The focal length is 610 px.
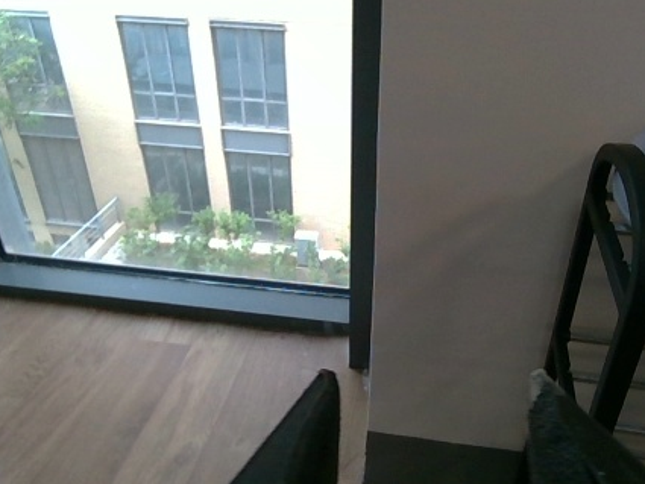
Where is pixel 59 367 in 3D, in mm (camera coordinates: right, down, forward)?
(-454, 220, 1082)

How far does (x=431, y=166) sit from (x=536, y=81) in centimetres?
11.5

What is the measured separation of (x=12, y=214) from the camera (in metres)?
1.27

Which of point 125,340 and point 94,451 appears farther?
point 125,340

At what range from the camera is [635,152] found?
40.3 cm

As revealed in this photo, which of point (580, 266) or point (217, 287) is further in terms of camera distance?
point (217, 287)

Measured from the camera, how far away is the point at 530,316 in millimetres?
600

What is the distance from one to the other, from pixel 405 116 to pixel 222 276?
75.5 cm

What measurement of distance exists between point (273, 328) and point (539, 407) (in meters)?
1.07

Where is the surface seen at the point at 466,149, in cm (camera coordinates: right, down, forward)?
(12.7, -8.1, 52.7)

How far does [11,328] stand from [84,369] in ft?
0.70

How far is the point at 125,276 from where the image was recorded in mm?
1257

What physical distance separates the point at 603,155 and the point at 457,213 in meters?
0.15

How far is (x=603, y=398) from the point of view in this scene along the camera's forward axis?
15.52 inches

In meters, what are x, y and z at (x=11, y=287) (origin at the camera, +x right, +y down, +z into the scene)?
(-0.609, 0.091, 1.238)

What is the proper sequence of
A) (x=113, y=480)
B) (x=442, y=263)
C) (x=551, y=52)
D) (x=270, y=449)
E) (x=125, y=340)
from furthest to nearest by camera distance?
(x=125, y=340)
(x=113, y=480)
(x=442, y=263)
(x=551, y=52)
(x=270, y=449)

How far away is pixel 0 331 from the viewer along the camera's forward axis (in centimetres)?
117.5

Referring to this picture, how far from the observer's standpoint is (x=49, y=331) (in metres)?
1.17

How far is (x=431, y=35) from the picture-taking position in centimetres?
48.4

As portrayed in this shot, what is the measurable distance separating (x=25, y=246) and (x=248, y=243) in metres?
0.49

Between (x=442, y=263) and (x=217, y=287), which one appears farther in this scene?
(x=217, y=287)

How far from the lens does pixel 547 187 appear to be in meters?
0.53

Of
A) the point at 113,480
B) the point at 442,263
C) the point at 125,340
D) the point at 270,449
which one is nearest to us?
the point at 270,449
